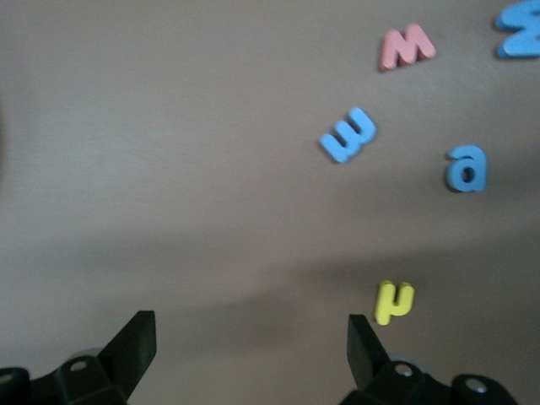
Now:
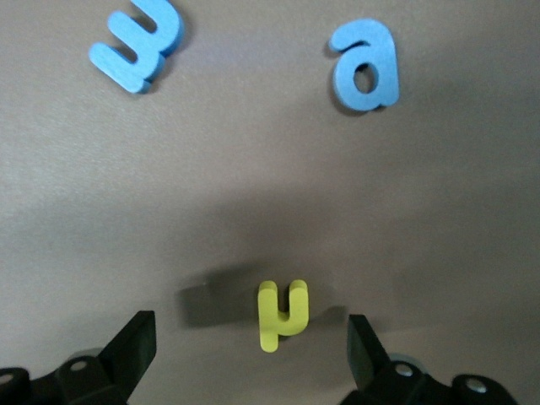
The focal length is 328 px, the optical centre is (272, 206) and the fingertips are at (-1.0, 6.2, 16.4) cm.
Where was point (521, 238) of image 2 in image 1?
out of view
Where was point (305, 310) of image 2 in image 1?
[409, 301]
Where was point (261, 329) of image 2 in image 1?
[378, 310]
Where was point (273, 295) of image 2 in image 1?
[392, 289]
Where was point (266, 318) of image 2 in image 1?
[383, 303]
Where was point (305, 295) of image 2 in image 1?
[411, 292]
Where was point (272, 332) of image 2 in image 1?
[385, 312]
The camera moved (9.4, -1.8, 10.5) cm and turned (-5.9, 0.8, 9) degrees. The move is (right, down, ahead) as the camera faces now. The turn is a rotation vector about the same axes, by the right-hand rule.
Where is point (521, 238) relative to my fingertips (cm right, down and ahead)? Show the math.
Match in image 1: out of view, so can't triangulate
Depth ≈ 14.5 cm
Right of the camera = (x − centre x) × depth ÷ focal length = (521 − 272) × 14.5 ÷ 328 = 11.0 cm
Down from the camera = (y − centre y) × depth ÷ focal length = (238 − 206) × 14.5 ÷ 328 = 1.4 cm
From the fingertips = (right, down, depth) − fingertips = (11.0, 1.4, 14.5) − (-1.0, 6.2, 16.4) = (12.0, -4.8, -1.9) cm
Between the fingers? no
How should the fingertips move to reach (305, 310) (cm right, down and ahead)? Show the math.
Match in image 1: (409, 301)
Lens distortion: small
Corrected for the turn = (409, 301) rotated by (5.9, -0.8, -9) degrees = (411, 244)
Shift in x = 411 − 305 = 106 px
Pixels from centre = 411 − 272 = 139 px
Depth = (focal length × move right − pixels from centre × move ahead) ÷ shift = (328 × 9.4 − 139 × 10.5) ÷ 106 = (3083.2 − 1459.5) ÷ 106 = 1623.7 ÷ 106 = 15.3 cm
Right of the camera = (x − centre x) × depth ÷ focal length = (305 − 272) × 15.3 ÷ 328 = 1.5 cm
Down from the camera = (y − centre y) × depth ÷ focal length = (310 − 206) × 15.3 ÷ 328 = 4.9 cm
From the fingertips = (right, down, depth) − fingertips = (1.5, 4.9, 15.3) − (-1.0, 6.2, 16.4) = (2.5, -1.3, -1.1) cm
Between the fingers? maybe
